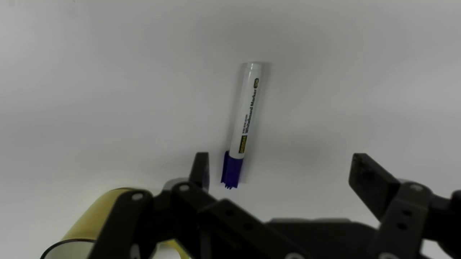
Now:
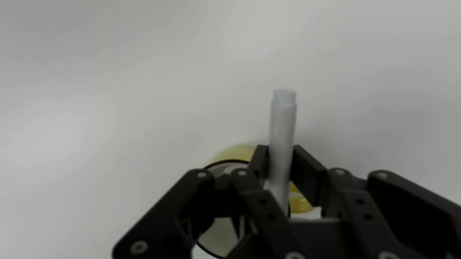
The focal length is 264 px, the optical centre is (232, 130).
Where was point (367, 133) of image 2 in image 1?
[259, 211]
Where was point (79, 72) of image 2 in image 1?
out of view
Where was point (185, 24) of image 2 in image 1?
[98, 52]
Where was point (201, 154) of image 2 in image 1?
[93, 186]
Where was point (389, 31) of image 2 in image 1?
[310, 133]
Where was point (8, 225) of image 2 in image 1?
out of view
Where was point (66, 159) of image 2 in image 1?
out of view
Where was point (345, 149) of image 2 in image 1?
hidden
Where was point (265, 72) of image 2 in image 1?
[177, 131]
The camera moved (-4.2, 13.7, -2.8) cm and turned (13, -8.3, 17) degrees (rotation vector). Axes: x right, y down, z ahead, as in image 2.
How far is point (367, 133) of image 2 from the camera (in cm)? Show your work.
In image 1: (259, 211)
Lens distortion: small
Corrected for the turn = (259, 211) rotated by (-13, 8.3, -17) degrees = (339, 266)
Parallax in y = 266 − 133 = 133 px
Pixels from centre = 266 − 130 = 136 px
Depth = (focal length × move down − pixels from centre × move ahead) ÷ parallax = (264 × 13.7 − 136 × (-2.8)) ÷ 133 = (3616.8 − (-380.8)) ÷ 133 = 3997.6 ÷ 133 = 30.1 cm
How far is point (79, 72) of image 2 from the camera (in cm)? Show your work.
In image 1: out of view, so can't triangulate
Depth ≈ 30.9 cm
